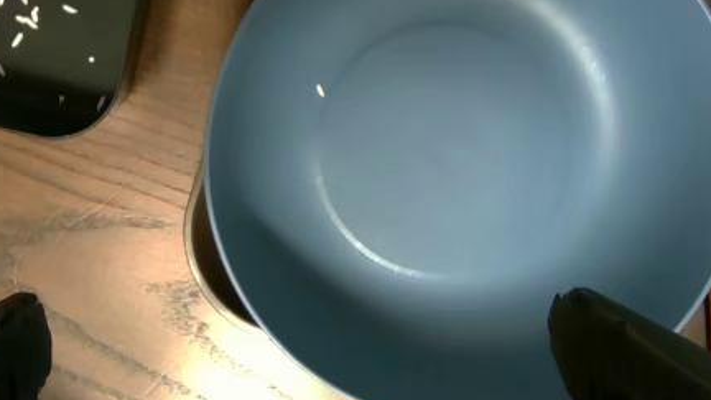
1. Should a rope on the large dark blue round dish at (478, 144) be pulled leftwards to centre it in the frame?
Yes.
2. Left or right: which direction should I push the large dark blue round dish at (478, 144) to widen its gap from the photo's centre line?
Right.
